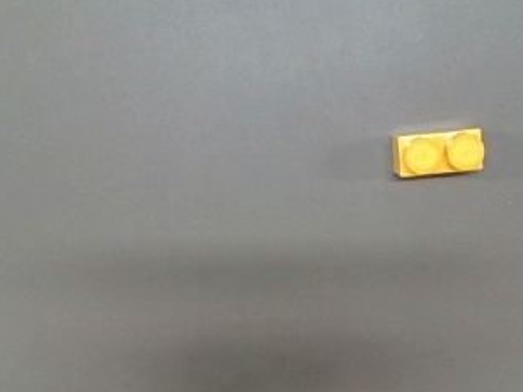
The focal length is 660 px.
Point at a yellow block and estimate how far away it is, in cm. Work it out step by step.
Position in the image: (433, 152)
Edge pixels: (394, 157), (484, 149)
Apparent size = √((484 - 394)² + (157 - 149)²) = 90 px
Real size ≈ 6.5 cm
Depth = focal length · real size / apparent size = 660 · 6.5 / 90 = 47.7 cm
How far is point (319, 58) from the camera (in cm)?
51.9
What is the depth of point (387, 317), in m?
0.558
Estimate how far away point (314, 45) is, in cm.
51.8
